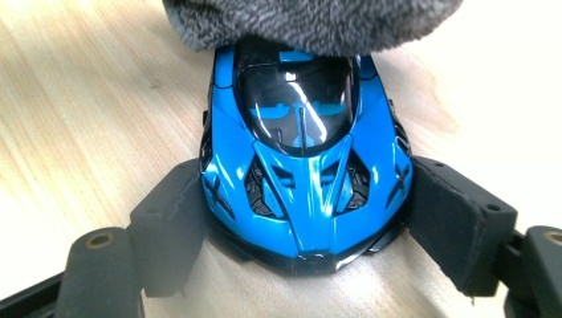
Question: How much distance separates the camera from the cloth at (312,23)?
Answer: 9.1 centimetres

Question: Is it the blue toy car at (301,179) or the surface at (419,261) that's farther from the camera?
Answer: the surface at (419,261)

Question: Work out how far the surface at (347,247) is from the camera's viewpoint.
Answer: 7.1 centimetres

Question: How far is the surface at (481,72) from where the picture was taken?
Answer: 14.0 centimetres

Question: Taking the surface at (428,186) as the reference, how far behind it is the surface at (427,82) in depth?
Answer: 6.3 centimetres

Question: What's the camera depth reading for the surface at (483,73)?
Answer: 14.0 centimetres

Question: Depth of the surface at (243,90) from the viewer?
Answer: 8.7 centimetres

